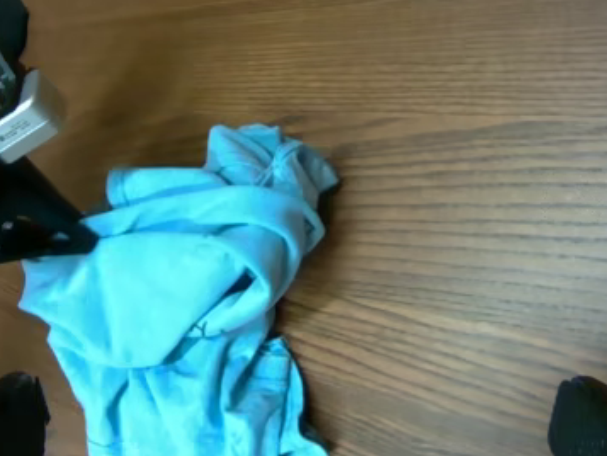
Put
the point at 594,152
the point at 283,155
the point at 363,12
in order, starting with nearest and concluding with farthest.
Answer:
the point at 594,152 → the point at 283,155 → the point at 363,12

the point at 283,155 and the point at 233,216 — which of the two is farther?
the point at 283,155

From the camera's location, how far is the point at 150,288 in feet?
1.087

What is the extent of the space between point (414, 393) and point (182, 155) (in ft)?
0.831

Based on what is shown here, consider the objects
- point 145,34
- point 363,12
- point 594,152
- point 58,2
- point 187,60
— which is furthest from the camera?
point 58,2

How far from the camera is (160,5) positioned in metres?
0.480

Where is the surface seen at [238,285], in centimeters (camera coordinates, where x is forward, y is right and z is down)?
(33.2, -3.9, 3.4)

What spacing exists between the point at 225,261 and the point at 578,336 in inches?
7.65

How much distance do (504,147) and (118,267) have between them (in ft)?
0.799

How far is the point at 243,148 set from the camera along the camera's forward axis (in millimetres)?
350

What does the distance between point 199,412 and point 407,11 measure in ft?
0.961

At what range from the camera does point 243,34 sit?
1.411ft

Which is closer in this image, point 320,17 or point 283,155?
point 283,155

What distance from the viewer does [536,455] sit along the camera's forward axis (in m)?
0.299

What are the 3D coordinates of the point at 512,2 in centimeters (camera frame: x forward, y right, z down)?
(33.0, 12.8, -13.8)

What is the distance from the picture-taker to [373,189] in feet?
1.185

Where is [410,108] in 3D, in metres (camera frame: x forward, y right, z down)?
(0.355, 0.069, -0.078)

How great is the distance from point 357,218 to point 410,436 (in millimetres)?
136

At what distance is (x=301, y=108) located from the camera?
0.396 m

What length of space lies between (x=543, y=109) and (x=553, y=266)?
90mm

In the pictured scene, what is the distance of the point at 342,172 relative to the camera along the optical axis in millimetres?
373

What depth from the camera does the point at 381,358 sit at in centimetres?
34.6
